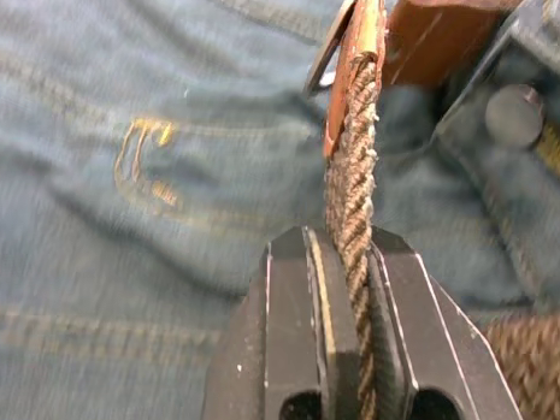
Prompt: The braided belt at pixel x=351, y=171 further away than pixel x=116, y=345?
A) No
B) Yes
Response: A

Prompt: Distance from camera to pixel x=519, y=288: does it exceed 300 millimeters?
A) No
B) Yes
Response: A

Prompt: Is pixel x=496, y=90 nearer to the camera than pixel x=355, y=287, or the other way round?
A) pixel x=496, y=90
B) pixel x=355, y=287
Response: B

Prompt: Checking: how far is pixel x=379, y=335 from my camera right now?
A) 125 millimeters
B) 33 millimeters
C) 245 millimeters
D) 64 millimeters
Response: D

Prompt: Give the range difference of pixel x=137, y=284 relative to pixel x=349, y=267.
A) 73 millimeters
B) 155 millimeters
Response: A

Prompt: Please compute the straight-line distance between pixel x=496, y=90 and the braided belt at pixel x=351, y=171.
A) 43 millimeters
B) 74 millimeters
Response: B

